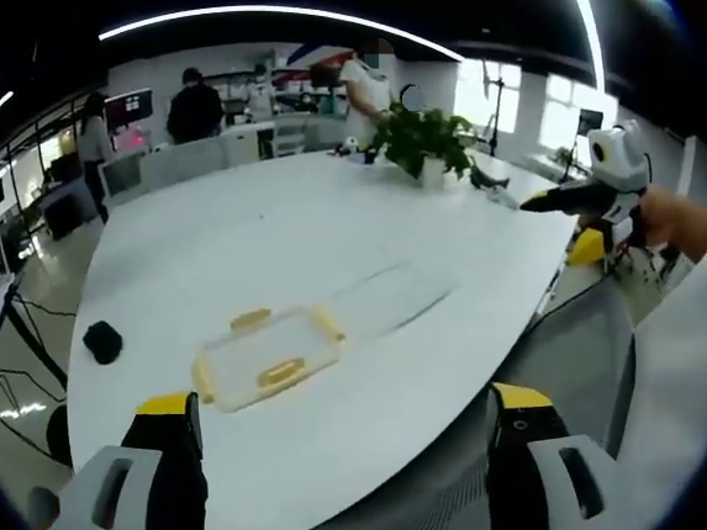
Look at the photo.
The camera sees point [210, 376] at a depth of 27.2 cm.
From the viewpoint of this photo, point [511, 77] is 368.9 cm away.
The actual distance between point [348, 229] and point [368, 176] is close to 42.1 cm.
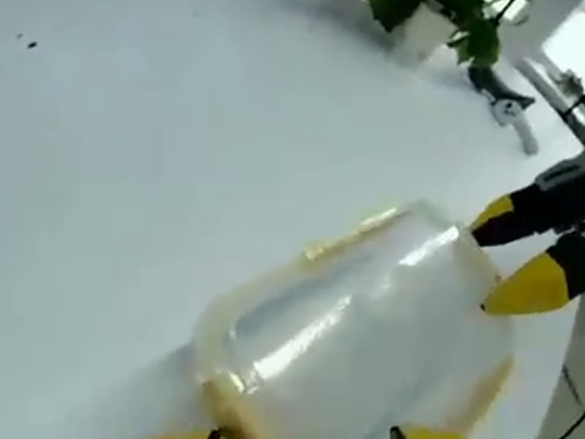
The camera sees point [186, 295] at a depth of 19.4 cm.
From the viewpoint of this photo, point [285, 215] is 25.6 cm away.
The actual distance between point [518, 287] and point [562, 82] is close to 447.2 cm.
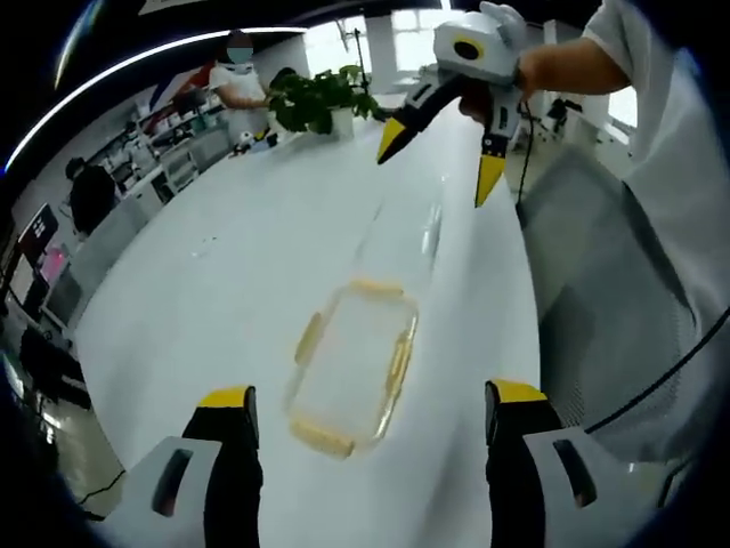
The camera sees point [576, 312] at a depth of 21.4 cm.
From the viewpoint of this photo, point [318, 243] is 38.0 cm away.
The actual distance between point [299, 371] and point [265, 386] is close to 4.6 cm.
